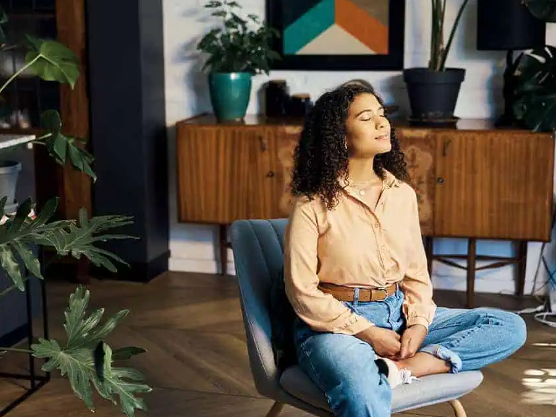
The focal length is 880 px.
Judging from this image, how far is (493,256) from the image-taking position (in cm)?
439

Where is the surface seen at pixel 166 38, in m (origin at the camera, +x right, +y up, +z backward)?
(-0.60, 0.91, -4.69)

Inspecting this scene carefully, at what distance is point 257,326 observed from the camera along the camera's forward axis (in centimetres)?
231

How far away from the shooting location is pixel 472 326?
235 cm

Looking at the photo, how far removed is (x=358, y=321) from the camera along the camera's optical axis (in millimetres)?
2264

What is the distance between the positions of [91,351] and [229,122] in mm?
2196

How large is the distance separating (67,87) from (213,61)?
0.80 meters

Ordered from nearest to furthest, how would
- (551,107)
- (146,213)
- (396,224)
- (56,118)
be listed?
1. (396,224)
2. (56,118)
3. (551,107)
4. (146,213)

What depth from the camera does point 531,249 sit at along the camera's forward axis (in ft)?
14.5

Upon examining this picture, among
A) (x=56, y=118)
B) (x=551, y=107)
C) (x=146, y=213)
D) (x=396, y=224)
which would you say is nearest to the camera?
(x=396, y=224)

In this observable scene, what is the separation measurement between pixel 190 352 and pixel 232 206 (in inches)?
37.1

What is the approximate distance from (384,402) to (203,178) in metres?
2.46

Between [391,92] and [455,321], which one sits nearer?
[455,321]

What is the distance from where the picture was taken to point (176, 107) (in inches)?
187

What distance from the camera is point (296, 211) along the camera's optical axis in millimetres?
2337

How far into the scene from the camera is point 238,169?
14.1ft

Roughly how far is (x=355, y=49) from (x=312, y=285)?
2.44 metres

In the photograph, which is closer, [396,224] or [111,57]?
[396,224]

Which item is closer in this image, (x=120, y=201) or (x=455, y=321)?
(x=455, y=321)

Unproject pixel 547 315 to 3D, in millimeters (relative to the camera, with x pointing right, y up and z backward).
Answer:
(1253, -500, -4124)

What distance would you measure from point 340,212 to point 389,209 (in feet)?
0.47

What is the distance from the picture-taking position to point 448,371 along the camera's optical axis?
2255mm

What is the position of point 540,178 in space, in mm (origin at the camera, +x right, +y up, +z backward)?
(1171, 134, -3947)
